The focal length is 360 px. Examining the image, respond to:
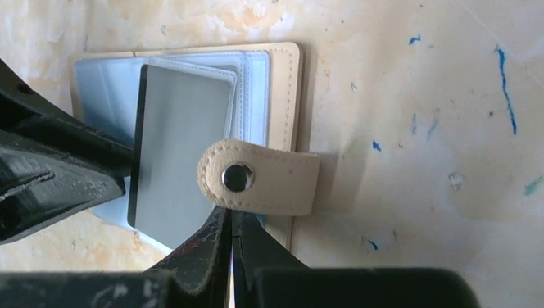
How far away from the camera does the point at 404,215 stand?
0.120 m

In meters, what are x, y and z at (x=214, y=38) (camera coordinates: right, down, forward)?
(-0.027, -0.052, 0.160)

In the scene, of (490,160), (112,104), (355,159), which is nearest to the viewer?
(490,160)

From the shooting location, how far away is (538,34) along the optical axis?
0.098 metres

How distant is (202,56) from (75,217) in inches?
6.69

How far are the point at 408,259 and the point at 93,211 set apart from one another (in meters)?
0.193

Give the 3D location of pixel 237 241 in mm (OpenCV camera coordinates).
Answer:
(-10, 25, 100)

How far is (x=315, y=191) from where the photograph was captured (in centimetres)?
13.7

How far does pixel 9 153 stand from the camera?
0.154m

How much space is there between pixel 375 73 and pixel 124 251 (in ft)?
0.587

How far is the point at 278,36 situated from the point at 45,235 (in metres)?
0.262

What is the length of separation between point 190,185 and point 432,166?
10.0 centimetres

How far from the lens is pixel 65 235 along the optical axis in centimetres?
25.8

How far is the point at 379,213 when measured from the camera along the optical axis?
12.4 cm

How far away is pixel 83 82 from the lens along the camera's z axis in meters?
0.211

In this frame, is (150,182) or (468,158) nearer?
(468,158)

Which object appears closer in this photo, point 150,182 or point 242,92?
point 242,92

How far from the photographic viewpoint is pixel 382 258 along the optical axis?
0.125 meters

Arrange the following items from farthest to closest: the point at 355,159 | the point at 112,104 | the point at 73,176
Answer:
the point at 112,104
the point at 73,176
the point at 355,159

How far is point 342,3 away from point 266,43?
32 millimetres

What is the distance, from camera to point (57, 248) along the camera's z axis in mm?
267

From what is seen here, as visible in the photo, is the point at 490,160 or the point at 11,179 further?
the point at 11,179

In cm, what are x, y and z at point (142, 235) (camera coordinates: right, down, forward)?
(-7.0, 4.4, 18.6)
